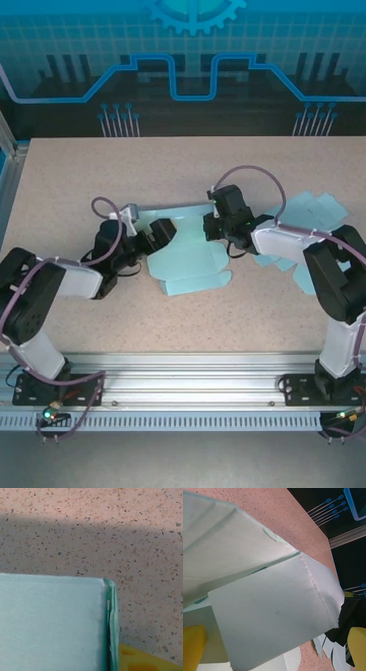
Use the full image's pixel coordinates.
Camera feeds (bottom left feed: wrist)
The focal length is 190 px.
Depth estimate for the blue panel located at (24,634), please.
[A] 33 mm [B] 57 mm
Answer: [B] 57 mm
At what distance from the camera does the spot at pixel (20,502) appear?
[A] 343 mm [B] 213 mm
Answer: [B] 213 mm
Depth order question: does the spot at pixel (178,622) come after the spot at pixel (31,555) going away from the camera?
[A] No [B] Yes
Answer: [A] No
The spot at pixel (166,582) vs the spot at pixel (158,492), which is nearer the lens?
[A] the spot at pixel (158,492) [B] the spot at pixel (166,582)
Answer: [B] the spot at pixel (166,582)
In three-dimensional space, how far apart are the blue panel located at (24,634) and the spot at pixel (178,622)?
[A] 26 mm [B] 120 mm [C] 12 mm [D] 56 mm
Answer: [B] 120 mm
Which lies at the greater depth: the spot at pixel (47,666) or the spot at pixel (153,599)?
[A] the spot at pixel (153,599) [B] the spot at pixel (47,666)
Answer: [A] the spot at pixel (153,599)
How far is the spot at pixel (31,555) from the spot at pixel (166,582)?
[A] 127 mm [B] 217 mm
Answer: [A] 127 mm
how far between the spot at pixel (47,666) and the spot at pixel (153,599)
[A] 114 mm [B] 62 mm
Answer: [A] 114 mm
